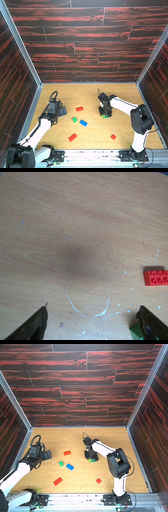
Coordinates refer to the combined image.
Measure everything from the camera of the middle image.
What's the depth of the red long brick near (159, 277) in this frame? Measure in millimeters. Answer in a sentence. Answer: Seen from the camera, the red long brick near (159, 277) lies at a depth of 221 mm.
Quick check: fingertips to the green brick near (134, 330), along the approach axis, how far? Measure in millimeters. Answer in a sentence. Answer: In the gripper's forward direction, the gap from the tips to the green brick near (134, 330) measures 45 mm.
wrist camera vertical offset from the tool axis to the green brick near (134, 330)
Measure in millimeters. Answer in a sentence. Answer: Aligning the fingers with the green brick near (134, 330), as seen in the wrist camera, takes a vertical move of 122 mm down.
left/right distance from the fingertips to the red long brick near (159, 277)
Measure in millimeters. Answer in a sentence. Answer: Taken left-right from the claw, the red long brick near (159, 277) is located 160 mm to the right.
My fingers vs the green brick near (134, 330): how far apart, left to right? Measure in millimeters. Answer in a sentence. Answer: In the left-right direction, the green brick near (134, 330) is displaced from the claw by 89 mm to the right.
